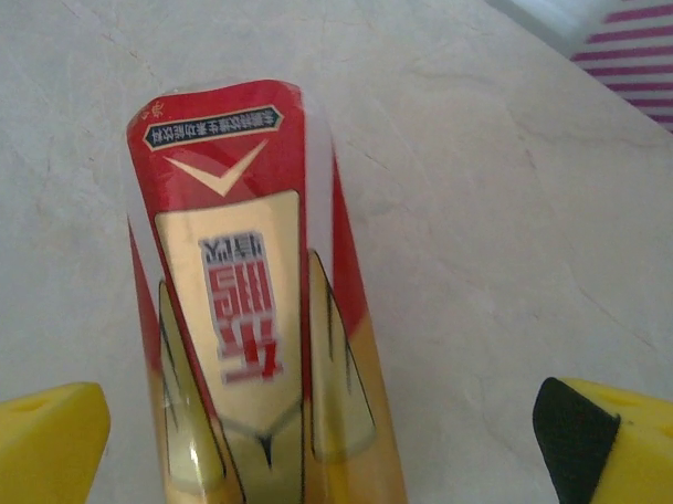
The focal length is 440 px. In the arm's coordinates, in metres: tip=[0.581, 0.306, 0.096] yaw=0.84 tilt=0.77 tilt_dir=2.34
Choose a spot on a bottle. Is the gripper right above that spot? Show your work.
Bottle: pixel (248, 306)
Going straight down, the gripper lands at: (318, 401)
Gap right in the image: about -0.017 m
Gap up in the image: about 0.022 m
Image right, in the arm's axes = (cos(yaw), sin(yaw)) = (cos(0.84), sin(0.84)) = (0.667, 0.745)
Image up, in the arm's axes = (-sin(yaw), cos(yaw)) = (-0.745, 0.667)
Move = gap right * image right + gap up * image up = -0.017 * (0.667, 0.745) + 0.022 * (-0.745, 0.667) = (-0.028, 0.002) m
New position = tip + move = (0.581, 0.306) + (-0.028, 0.002) = (0.553, 0.308) m
Length of the move = sqrt((-0.028)^2 + 0.002^2) = 0.028 m
Lined up (within 0.02 m)? 0.028 >= 0.02, so no
